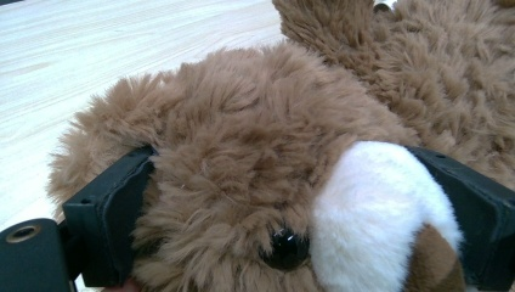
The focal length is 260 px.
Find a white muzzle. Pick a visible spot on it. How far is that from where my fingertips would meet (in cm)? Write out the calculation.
Where the fingertips would meet: at (279, 163), depth ≈ 11.4 cm
White muzzle: at (375, 206), depth ≈ 6.4 cm
Ahead = object depth - fingertip depth = 6.4 - 11.4 = -5.0 cm
Right of the fingertips ≈ 1.9 cm
Down from the fingertips ≈ 0.7 cm
Total distance = √(ahead² + right² + down²) = √((-5.0)² + 1.9² + 0.7²) = 5.4 cm
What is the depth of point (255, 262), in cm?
6.9
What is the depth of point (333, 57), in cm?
13.1
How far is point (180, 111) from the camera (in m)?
0.085
